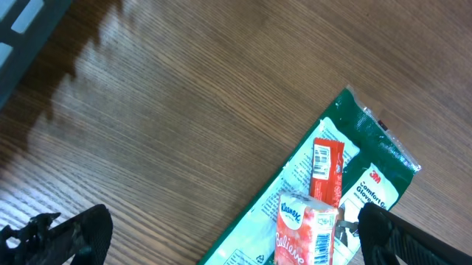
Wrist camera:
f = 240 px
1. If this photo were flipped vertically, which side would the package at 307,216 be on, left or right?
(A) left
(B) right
B
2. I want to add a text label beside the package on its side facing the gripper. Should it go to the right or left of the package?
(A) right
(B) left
B
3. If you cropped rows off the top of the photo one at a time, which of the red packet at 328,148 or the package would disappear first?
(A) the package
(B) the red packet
B
